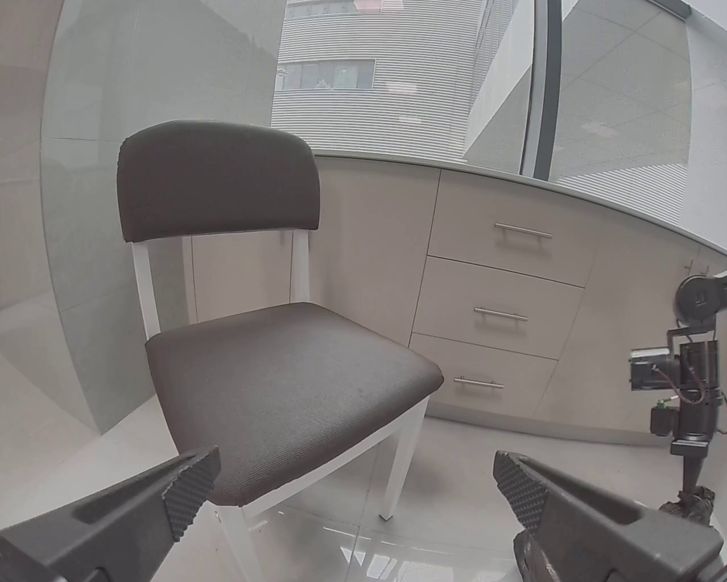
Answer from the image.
### Where along the depth axis is point (x=443, y=453), counting from the camera, in inches?
32.0 inches

### How much distance lies between point (x=280, y=347) and point (x=597, y=328), point to point, in inches?
33.4 inches

### Relative to the camera, is point (x=561, y=323) farther off than point (x=247, y=140)?
yes

### What is the true 3D distance from point (x=443, y=453) to point (x=561, y=323), in inches?
20.3 inches

### Give me the direct distance from point (x=546, y=351) to point (x=529, y=143). Give it in inches.
32.2 inches

### In this picture, how far from the camera is point (x=546, y=351), in inches?
30.2 inches

### What's the camera's distance to point (x=597, y=328), in inches?
28.1 inches

